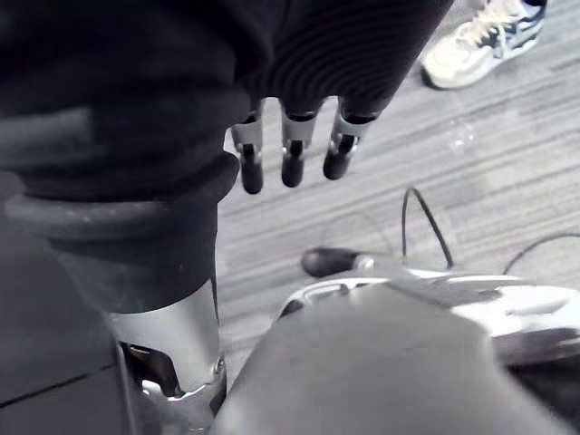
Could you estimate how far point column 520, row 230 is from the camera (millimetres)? 520 millimetres.
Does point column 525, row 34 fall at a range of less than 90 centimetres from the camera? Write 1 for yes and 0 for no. 1
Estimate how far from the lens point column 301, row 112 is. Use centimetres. 10.1 centimetres.
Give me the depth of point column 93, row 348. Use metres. 0.362 metres.
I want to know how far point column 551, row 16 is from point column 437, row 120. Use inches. 13.3 inches.
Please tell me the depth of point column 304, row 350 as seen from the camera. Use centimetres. 13.6 centimetres.
